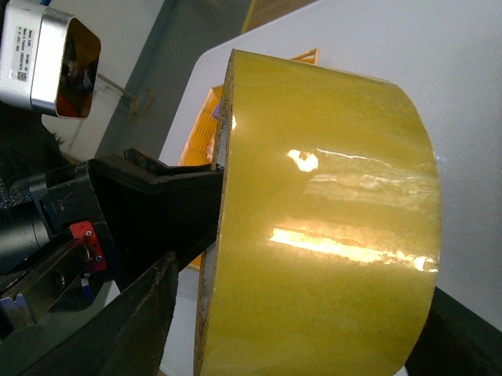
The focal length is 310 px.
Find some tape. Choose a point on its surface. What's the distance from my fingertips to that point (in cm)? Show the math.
Where the fingertips would meet: pixel (275, 261), depth ≈ 10.0 cm
Tape: pixel (329, 220), depth ≈ 6.7 cm
Ahead = object depth − fingertip depth = 6.7 − 10.0 = -3.3 cm
Right of the fingertips ≈ 0.9 cm
Down from the fingertips ≈ -1.6 cm
Distance = √(ahead² + right² + down²) = √((-3.3)² + 0.9² + (-1.6)²) = 3.8 cm
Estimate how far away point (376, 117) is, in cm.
7.5
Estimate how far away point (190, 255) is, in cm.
12.9
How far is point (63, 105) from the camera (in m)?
0.126
